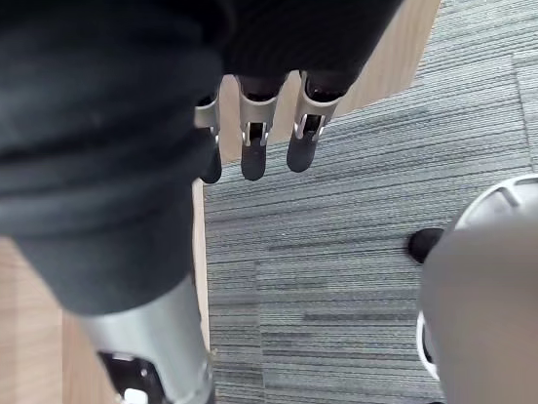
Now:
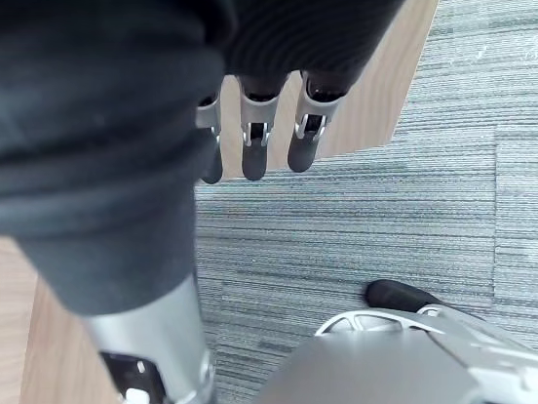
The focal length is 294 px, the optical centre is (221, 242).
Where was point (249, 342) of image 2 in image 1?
[292, 317]
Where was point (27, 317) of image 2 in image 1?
[61, 330]
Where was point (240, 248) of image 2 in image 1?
[267, 224]
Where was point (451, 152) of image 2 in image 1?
[472, 88]
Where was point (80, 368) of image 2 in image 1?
hidden
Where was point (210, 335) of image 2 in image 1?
[249, 317]
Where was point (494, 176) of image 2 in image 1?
[520, 104]
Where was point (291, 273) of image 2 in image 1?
[326, 240]
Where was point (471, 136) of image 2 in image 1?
[489, 68]
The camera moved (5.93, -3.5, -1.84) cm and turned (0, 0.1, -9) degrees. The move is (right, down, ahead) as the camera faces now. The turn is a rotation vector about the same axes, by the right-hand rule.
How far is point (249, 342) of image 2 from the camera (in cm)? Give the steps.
Match in image 1: (292, 317)
Lens distortion: small
Corrected for the turn = (292, 317) rotated by (0, -0.1, 9) degrees = (279, 327)
Parallax in x = 279 − 249 = 30 px
Pixels from centre = 279 − 221 = 58 px
Depth = (focal length × move right − pixels from centre × move ahead) ÷ parallax = (294 × 5.93 − 58 × (-1.84)) ÷ 30 = (1743.42 − (-106.72)) ÷ 30 = 1850.14 ÷ 30 = 61.7 cm
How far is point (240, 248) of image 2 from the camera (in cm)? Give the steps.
Match in image 1: (267, 224)
Lens distortion: small
Corrected for the turn = (267, 224) rotated by (0, -0.1, 9) degrees = (269, 231)
Parallax in x = 269 − 240 = 29 px
Pixels from centre = 269 − 221 = 48 px
Depth = (focal length × move right − pixels from centre × move ahead) ÷ parallax = (294 × 5.93 − 48 × (-1.84)) ÷ 29 = (1743.42 − (-88.32)) ÷ 29 = 1831.74 ÷ 29 = 63.2 cm
